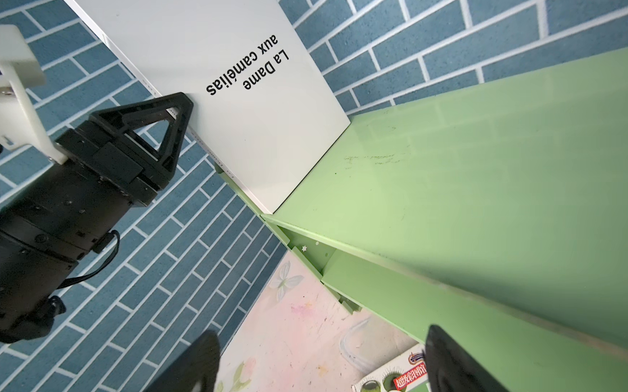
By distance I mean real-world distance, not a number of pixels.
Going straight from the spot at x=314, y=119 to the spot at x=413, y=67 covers 17.4 centimeters.
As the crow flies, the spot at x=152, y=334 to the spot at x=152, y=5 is 60.8 centimeters.
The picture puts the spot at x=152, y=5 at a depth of 20.9 centimeters.
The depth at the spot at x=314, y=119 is 31.8 centimeters.
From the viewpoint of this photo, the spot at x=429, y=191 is 18.3 centimeters away.
